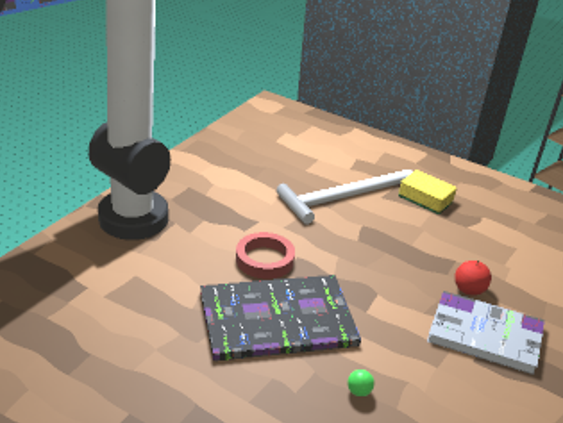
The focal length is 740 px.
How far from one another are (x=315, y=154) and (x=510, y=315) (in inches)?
23.79

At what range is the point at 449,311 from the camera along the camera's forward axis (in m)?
1.23

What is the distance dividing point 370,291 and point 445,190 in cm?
33.4

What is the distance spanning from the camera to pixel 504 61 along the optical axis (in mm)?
2611

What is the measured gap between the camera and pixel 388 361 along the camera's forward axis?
45.28 inches

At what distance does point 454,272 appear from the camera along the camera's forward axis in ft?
4.42

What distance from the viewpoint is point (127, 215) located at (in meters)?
1.35

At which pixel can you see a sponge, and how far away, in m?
(428, 191), 1.494 m

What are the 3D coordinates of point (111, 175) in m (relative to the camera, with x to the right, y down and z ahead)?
(-0.296, -0.060, 1.307)

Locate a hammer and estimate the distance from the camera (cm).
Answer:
(335, 193), 149.7 cm

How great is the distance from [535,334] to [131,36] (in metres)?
0.80

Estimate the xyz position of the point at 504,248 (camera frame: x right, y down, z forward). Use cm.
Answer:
(42.8, 7.3, 141.9)

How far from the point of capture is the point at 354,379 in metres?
1.07

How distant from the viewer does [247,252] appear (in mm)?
1353

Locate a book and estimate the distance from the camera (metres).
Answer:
(277, 318), 1.190 metres

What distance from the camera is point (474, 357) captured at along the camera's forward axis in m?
1.17
